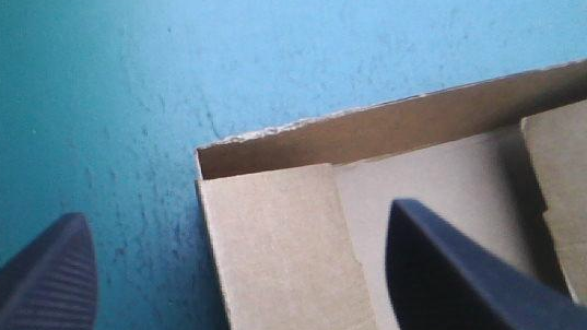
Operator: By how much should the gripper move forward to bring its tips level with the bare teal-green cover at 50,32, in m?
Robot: About 0.298 m.
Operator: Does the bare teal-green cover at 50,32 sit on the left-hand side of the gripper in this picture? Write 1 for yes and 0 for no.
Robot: 1
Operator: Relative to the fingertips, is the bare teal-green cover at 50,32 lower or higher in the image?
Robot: Higher.
